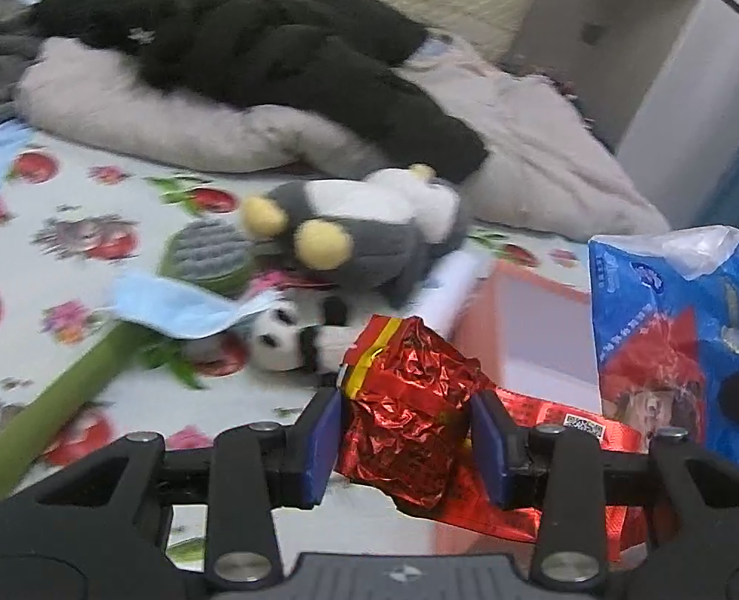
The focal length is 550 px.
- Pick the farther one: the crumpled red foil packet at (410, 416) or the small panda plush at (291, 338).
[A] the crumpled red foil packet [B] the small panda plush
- B
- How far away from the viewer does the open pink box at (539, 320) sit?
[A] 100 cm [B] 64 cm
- B
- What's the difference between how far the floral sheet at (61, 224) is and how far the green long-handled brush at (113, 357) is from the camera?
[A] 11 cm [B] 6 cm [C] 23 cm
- A
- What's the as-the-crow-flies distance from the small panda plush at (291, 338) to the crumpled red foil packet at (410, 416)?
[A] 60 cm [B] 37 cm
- B
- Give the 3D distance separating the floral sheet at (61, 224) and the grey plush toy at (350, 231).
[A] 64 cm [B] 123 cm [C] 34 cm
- C
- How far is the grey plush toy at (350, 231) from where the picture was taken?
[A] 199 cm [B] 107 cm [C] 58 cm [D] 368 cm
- C
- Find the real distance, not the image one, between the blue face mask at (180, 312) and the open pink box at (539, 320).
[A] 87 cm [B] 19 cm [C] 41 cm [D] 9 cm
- C
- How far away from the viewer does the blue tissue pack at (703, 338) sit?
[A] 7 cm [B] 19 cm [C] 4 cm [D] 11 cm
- B
